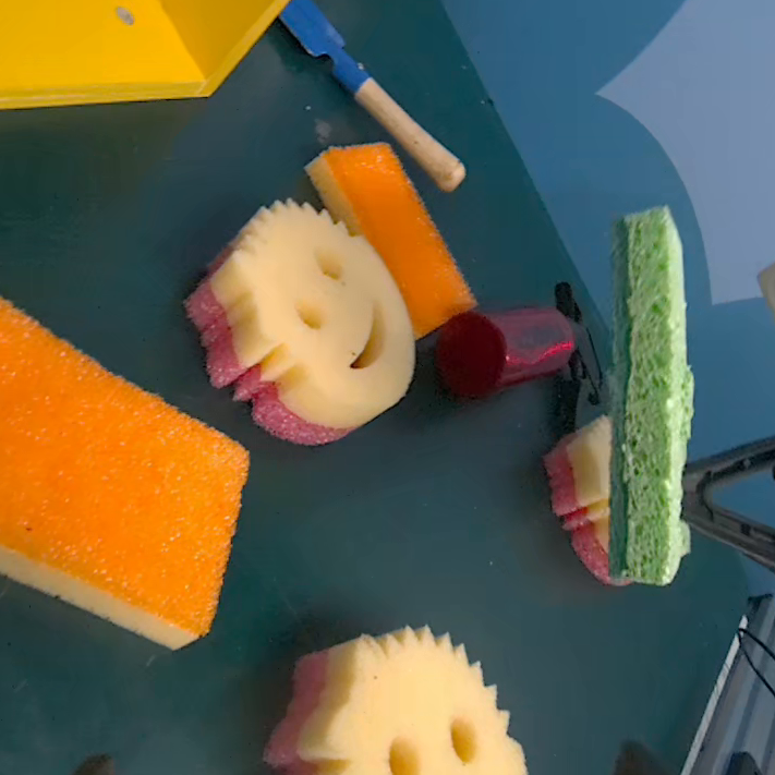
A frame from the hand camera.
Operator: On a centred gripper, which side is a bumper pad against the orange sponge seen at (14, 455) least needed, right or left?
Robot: right
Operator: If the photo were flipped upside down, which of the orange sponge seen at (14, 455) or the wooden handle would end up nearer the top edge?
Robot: the orange sponge
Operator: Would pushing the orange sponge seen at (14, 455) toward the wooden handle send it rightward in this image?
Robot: yes
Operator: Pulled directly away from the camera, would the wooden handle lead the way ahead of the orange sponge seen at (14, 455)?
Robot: yes
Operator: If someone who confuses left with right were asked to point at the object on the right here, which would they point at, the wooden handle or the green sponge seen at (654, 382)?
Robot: the wooden handle
